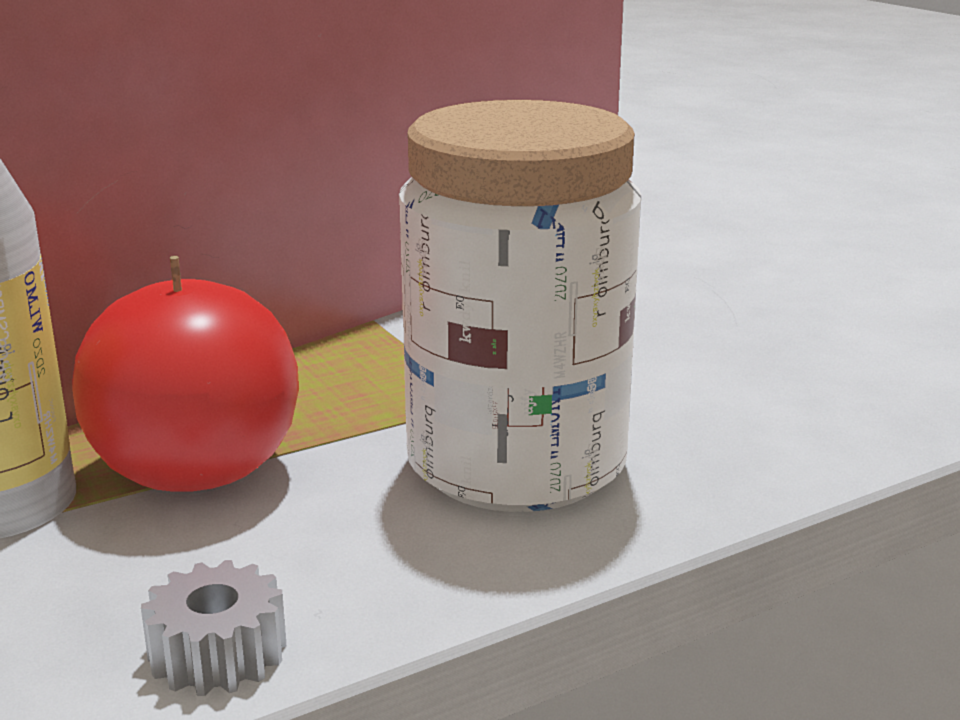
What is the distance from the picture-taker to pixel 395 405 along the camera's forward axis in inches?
17.11

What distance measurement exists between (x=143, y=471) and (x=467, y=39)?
230 millimetres

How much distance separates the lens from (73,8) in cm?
37.9

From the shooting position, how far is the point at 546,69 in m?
0.534

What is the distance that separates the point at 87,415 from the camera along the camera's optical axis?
35.7 centimetres

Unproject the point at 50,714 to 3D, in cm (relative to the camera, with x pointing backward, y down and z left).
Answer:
(-29.0, 8.2, 10.0)

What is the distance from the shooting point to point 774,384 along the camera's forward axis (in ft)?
1.483

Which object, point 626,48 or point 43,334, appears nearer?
point 43,334

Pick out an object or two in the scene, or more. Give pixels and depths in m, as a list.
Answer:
- gear [216,638]: 0.292 m

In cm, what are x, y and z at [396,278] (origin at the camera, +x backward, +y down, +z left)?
(-50.8, -3.3, 3.4)

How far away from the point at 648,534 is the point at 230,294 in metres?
0.141

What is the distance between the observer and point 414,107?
0.487m

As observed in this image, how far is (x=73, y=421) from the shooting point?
42.1 cm

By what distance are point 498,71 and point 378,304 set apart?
108mm

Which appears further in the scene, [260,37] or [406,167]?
[406,167]

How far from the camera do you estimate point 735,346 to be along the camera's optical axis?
19.02 inches

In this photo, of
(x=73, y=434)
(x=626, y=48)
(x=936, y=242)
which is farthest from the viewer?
(x=626, y=48)

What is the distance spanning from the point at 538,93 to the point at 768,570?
0.825 ft
